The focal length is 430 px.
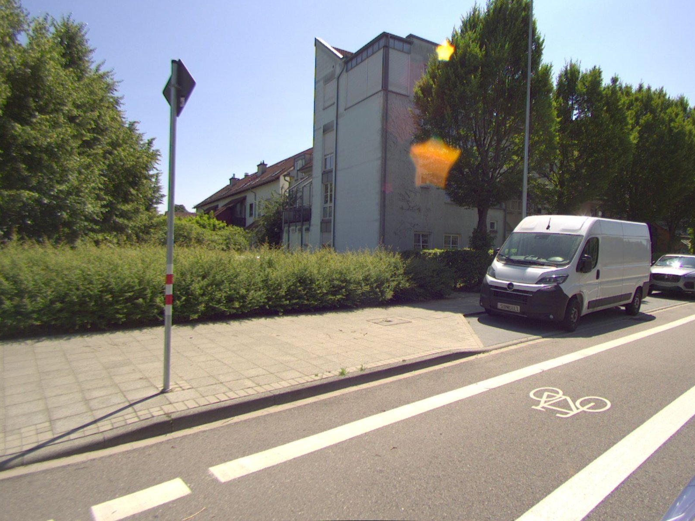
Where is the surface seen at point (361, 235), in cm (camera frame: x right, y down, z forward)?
(70, -119, 2144)

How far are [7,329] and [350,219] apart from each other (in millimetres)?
17068

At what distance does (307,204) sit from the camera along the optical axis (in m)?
32.7

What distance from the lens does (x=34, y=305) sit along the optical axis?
21.4ft

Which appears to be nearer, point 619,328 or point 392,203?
point 619,328

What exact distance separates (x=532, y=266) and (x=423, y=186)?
12596 millimetres

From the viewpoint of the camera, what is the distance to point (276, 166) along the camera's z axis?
46.2 metres

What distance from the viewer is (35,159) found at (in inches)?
432

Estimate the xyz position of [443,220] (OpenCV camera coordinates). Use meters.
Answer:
(4.90, -1.95, 21.77)

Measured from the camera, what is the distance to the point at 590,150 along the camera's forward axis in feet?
55.1

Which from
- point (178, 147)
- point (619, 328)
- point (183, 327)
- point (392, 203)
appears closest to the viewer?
point (178, 147)

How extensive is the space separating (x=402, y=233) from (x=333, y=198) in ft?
17.5

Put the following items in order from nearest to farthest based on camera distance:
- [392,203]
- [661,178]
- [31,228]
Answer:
[31,228] < [392,203] < [661,178]

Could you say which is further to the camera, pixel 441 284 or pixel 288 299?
pixel 441 284

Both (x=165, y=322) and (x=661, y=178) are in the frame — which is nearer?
(x=165, y=322)

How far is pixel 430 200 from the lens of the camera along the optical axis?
21.3m

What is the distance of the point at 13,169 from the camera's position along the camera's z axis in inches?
422

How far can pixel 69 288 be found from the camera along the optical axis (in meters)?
6.87

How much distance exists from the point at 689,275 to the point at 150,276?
17734mm

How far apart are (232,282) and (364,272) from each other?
314cm

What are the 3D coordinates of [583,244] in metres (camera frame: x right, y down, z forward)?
(5.04, -0.33, 8.98)

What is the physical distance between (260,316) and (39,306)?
3.42 m

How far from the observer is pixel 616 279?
999 cm
